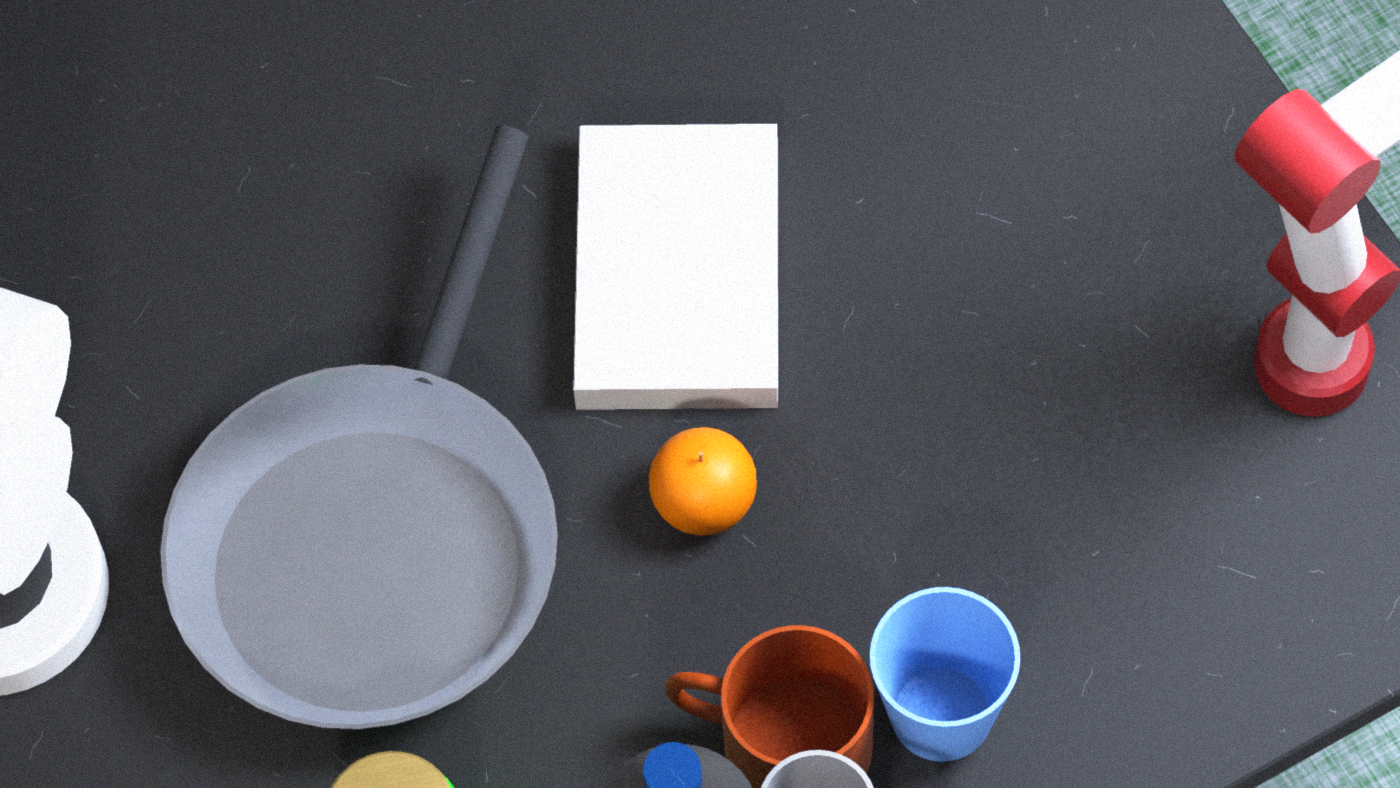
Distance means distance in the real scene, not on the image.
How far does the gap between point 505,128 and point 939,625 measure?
423 mm

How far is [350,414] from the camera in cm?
251.9

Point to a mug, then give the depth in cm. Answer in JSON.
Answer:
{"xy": [786, 700], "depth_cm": 244.1}

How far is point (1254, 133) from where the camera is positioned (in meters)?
2.214

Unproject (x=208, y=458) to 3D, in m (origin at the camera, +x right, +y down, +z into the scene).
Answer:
(-0.301, 0.039, 2.484)

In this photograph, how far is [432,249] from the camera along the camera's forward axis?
101.83 inches

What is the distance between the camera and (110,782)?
95.89 inches

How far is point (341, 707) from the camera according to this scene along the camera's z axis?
2.448 metres

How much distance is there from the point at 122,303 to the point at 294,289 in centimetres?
10.9

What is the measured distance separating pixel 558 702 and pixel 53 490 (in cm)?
33.1

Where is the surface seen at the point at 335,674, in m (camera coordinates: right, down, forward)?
(-0.220, 0.170, 2.457)

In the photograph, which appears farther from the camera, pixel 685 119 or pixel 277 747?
pixel 685 119

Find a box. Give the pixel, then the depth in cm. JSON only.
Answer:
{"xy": [677, 267], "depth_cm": 254.1}

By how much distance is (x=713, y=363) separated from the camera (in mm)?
2511

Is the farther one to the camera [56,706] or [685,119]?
[685,119]

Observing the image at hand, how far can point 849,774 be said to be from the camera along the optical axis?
2323 mm

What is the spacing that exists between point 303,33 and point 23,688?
0.485 metres

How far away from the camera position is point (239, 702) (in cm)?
245.5
